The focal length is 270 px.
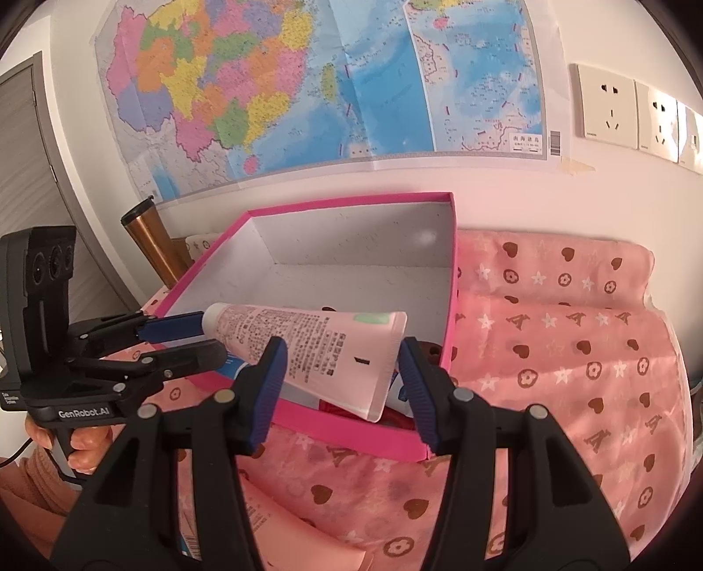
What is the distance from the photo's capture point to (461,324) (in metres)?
0.27

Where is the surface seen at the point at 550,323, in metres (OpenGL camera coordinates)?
(0.229, -0.053, -0.226)

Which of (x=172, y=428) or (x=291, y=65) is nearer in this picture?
(x=172, y=428)

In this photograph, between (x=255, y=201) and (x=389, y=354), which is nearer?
(x=389, y=354)

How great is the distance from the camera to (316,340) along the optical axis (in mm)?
130

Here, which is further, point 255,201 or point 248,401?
point 255,201

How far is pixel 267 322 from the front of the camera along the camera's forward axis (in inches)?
6.03

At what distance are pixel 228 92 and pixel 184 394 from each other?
427 mm

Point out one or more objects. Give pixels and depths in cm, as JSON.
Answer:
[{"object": "tube", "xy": [316, 351], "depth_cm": 12.7}]

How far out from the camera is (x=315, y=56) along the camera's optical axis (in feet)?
0.78

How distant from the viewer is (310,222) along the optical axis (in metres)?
0.36

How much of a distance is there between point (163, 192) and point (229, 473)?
0.69 metres

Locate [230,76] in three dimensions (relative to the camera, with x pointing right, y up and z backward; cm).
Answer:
(-16.0, 28.8, -28.9)

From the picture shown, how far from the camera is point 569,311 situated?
0.23 metres

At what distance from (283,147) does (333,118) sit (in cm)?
9.0

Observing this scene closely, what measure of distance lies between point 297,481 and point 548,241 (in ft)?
1.18

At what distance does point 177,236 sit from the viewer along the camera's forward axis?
63.0 cm

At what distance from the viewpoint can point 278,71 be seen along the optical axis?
0.27 m
